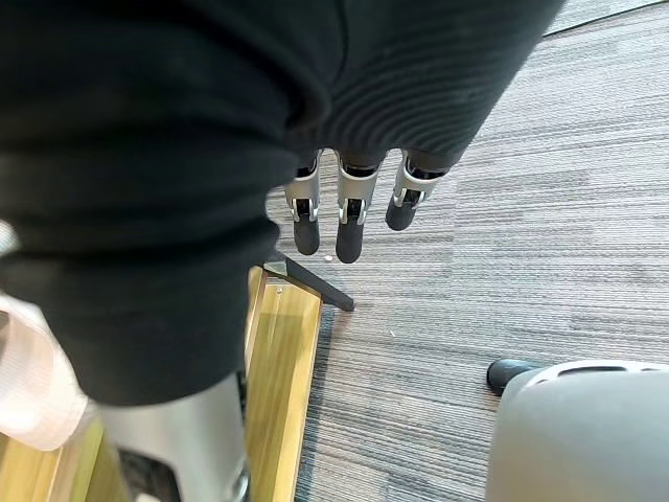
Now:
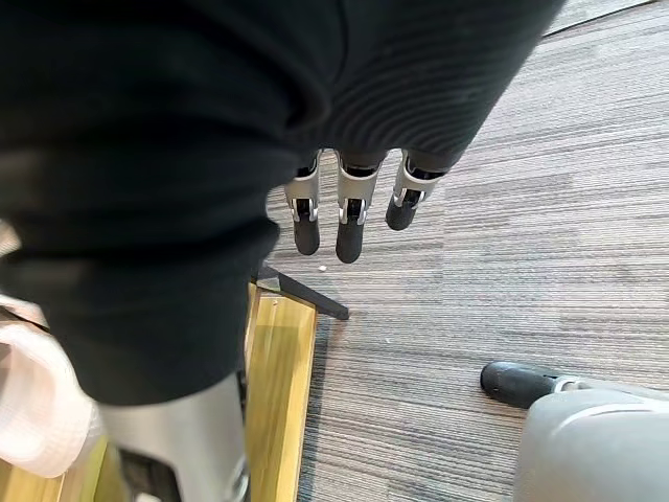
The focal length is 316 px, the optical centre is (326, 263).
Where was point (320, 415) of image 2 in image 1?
[321, 406]
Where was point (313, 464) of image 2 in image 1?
[312, 455]
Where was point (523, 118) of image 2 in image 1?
[540, 112]
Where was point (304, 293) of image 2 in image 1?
[311, 280]
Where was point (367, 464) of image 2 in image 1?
[367, 457]
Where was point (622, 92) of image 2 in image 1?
[643, 89]
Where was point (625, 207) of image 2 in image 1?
[643, 206]
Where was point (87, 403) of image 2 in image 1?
hidden
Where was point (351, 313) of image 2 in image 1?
[357, 304]
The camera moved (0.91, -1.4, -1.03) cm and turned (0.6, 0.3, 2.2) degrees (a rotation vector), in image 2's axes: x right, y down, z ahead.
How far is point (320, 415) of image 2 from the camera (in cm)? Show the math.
Match in image 1: (321, 406)
Lens distortion: small
Without the rotation = (321, 406) rotated by (-0.6, -0.3, -2.2) degrees = (325, 410)
Shift in x = 325 - 320 = 5 px, too small to triangulate
Depth ≈ 60.8 cm
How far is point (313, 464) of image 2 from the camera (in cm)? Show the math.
Match in image 1: (312, 455)
Lens distortion: small
Without the rotation = (312, 455) rotated by (-0.6, -0.3, -2.2) degrees = (318, 460)
Shift in x = 318 - 313 = 5 px, too small to triangulate
Depth ≈ 58.8 cm
